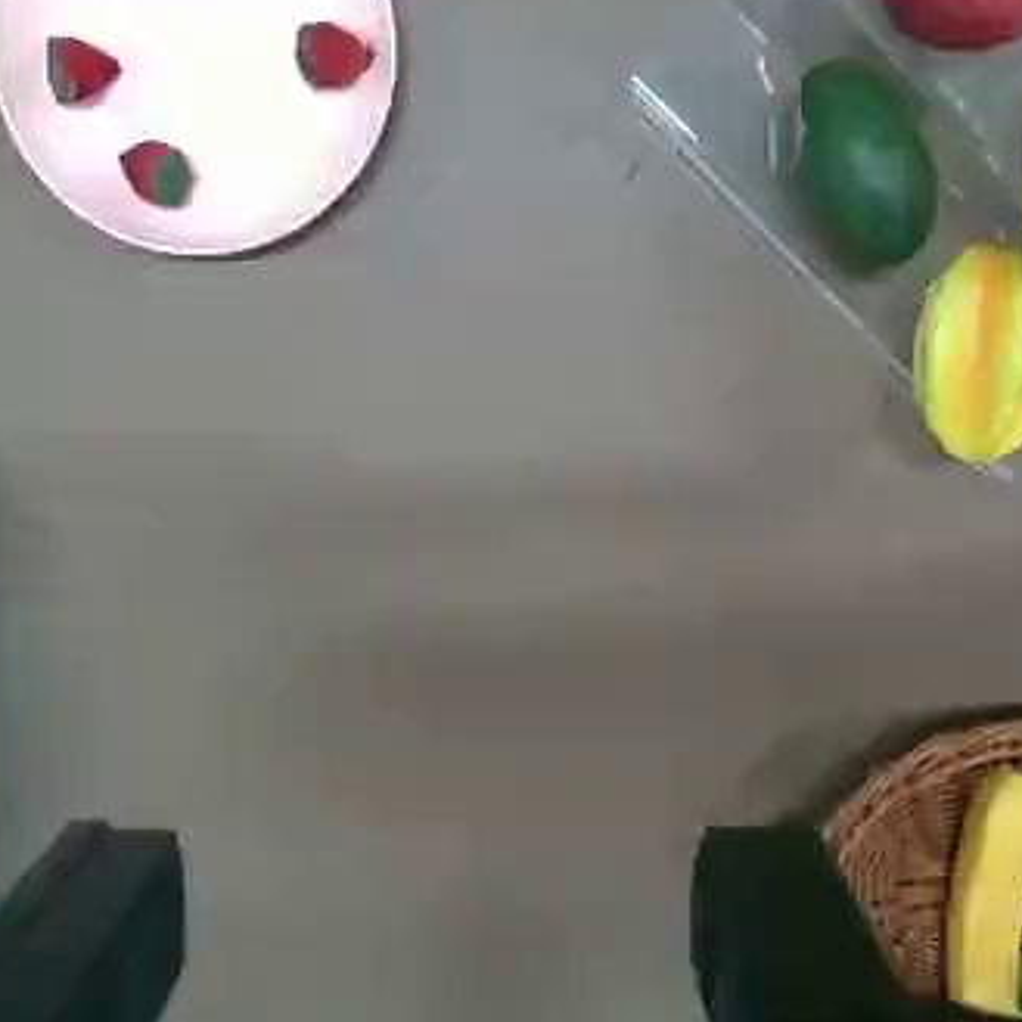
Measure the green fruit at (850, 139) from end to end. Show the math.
Real size ≈ 9.8 cm
Opposite edges: (820, 65), (902, 263)
Apparent size = √((902 - 820)² + (263 - 65)²) = 214 px
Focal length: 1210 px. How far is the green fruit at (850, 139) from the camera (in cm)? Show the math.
Distance = focal length × real size / apparent size = 1210 × 9.8 / 214 = 55.4 cm
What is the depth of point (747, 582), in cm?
65.8
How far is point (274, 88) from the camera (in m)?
0.601
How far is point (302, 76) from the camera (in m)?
0.597
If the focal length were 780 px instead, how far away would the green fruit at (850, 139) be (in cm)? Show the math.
Distance = focal length × real size / apparent size = 780 × 9.8 / 214 = 35.7 cm
